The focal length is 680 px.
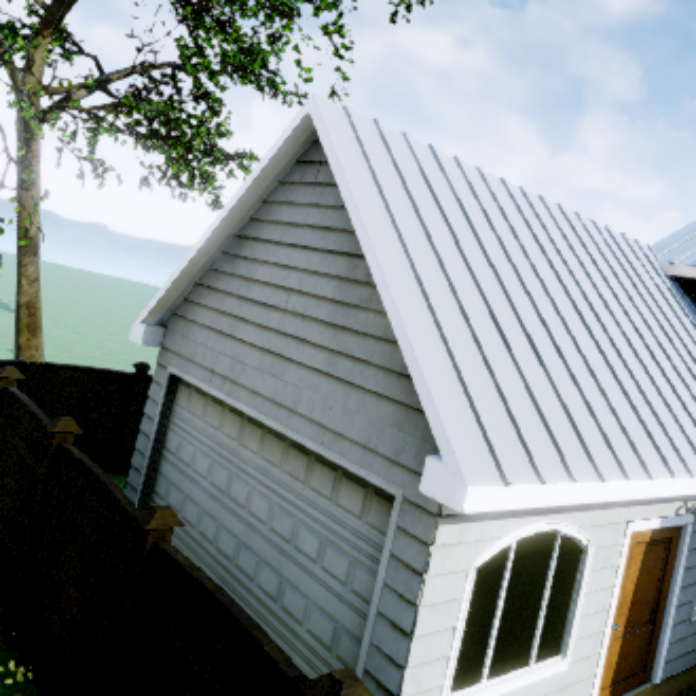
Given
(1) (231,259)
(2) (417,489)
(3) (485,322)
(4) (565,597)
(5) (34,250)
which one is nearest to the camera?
(2) (417,489)

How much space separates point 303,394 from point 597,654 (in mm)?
4464

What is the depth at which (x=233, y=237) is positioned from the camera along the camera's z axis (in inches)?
363

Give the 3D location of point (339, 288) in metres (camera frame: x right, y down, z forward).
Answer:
(-0.04, -0.64, 7.19)

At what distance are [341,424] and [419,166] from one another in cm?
331

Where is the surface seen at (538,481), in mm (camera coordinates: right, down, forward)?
(1623, 1108, 5626)

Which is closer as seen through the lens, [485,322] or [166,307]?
[485,322]

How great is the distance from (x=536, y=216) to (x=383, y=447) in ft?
16.0

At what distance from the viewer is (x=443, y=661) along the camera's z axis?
6069mm

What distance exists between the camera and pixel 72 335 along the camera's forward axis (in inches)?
1323

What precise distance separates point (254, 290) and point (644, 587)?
607 centimetres

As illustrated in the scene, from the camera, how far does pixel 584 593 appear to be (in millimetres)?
7272

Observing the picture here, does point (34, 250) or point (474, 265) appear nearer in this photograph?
point (474, 265)

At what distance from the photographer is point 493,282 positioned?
24.2ft

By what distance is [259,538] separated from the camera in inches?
314

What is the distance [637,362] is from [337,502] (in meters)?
4.33

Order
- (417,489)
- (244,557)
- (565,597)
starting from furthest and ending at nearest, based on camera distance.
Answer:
1. (244,557)
2. (565,597)
3. (417,489)

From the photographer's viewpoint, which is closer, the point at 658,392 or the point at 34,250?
the point at 658,392

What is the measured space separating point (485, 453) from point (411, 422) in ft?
2.82

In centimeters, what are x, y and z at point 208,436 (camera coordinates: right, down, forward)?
(-169, 109, 921)

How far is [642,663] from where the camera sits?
8569 mm

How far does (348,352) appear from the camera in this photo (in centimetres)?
693

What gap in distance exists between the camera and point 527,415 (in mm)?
6139
